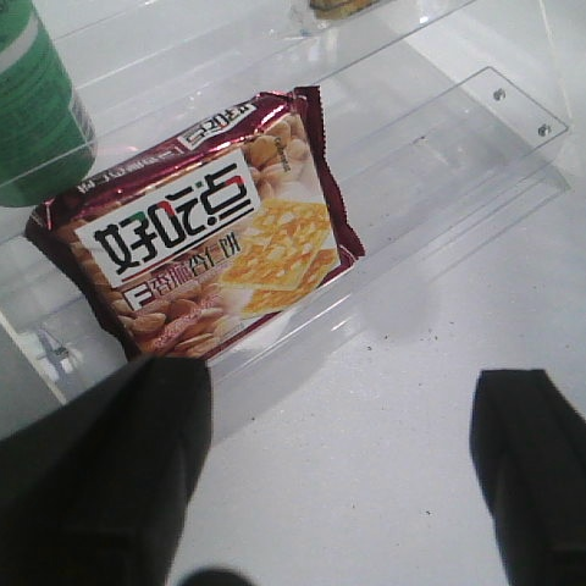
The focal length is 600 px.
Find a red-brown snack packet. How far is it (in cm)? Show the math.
Location: (208, 232)
Endpoints: (88, 298), (331, 175)
Size in the image = √((331 − 88)² + (298 − 175)²) = 272 px
True size ≈ 13.6 cm
Depth = focal length × true size ÷ size in the image = 600 × 13.6 ÷ 272 = 30.0 cm
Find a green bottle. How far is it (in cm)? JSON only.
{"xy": [23, 116], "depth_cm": 24.9}
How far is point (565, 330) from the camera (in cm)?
36.6
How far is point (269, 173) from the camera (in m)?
0.292
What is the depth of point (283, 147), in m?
0.291
